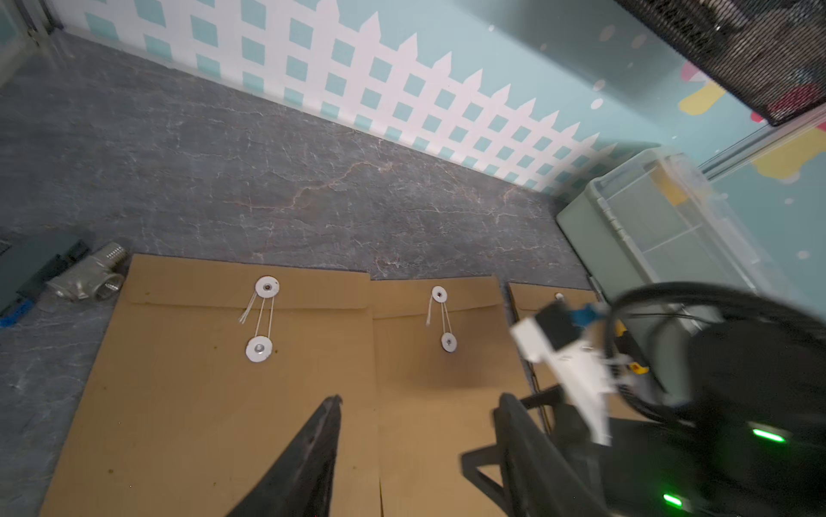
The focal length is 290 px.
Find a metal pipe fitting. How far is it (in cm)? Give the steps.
Pixel: (89, 276)
Edges: (82, 260), (106, 298)
Apparent size = √((106 − 82)² + (298 − 260)²) = 45 px
Real size ≈ 4.0 cm
Depth = focal length × real size ÷ apparent size = 290 × 4.0 ÷ 45 = 25.8 cm
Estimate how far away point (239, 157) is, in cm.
42.0
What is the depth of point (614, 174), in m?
0.630
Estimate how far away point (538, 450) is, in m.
0.070
